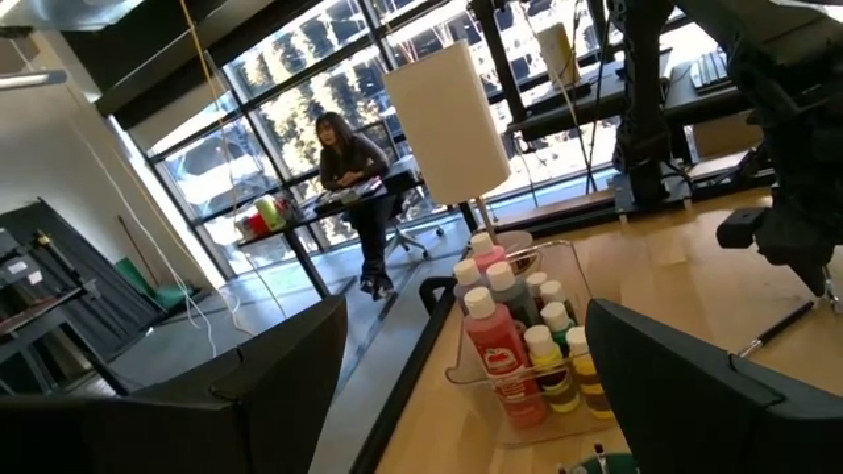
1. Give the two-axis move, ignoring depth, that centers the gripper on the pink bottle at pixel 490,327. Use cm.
right 5.5 centimetres, then down 17.5 centimetres
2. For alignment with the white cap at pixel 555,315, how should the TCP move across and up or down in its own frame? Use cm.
right 13.1 centimetres, then down 18.1 centimetres
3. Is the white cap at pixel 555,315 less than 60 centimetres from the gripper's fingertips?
yes
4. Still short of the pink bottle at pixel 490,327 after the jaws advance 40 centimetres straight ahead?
no
